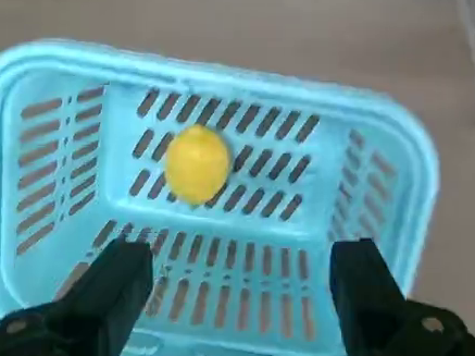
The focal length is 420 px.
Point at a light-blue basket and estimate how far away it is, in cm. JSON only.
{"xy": [73, 122], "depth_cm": 38.4}
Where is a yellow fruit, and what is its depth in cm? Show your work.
Location: (198, 159)
Edges: (171, 189), (221, 139)
Apparent span = sqrt((221 - 171)^2 + (189 - 139)^2) = 71 px
Actual span: about 7.2 cm
Distance from the camera = focal length * actual span / apparent span = 420 * 7.2 / 71 = 42.6 cm
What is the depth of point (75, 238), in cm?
40.5
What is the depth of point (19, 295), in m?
0.33
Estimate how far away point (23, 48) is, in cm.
26.9
